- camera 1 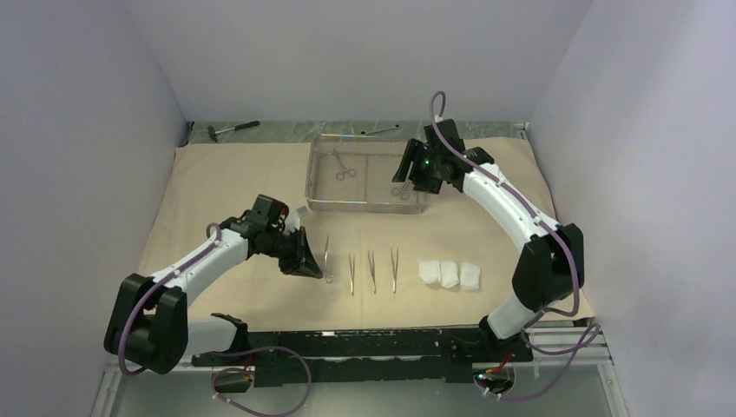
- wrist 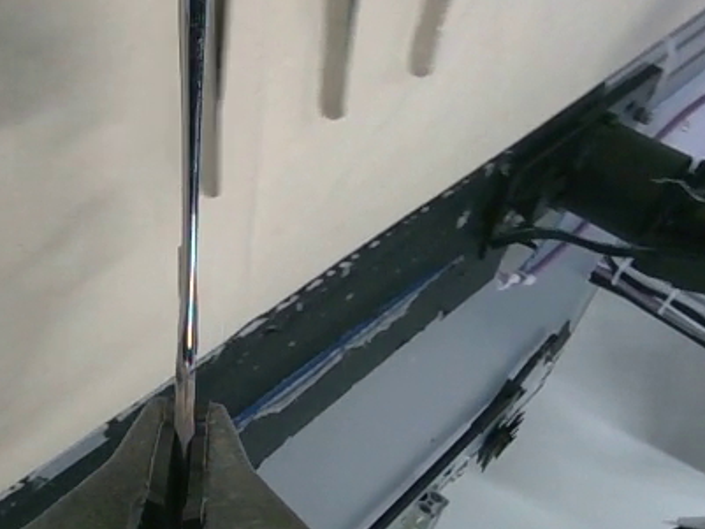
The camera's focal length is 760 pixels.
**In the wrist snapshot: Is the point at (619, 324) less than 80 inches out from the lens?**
yes

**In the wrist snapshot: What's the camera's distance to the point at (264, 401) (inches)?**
14.3 inches

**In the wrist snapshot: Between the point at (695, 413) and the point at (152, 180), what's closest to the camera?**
the point at (152, 180)

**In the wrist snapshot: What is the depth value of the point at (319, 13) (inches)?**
9.4 inches

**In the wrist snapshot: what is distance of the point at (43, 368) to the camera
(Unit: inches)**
8.7 inches

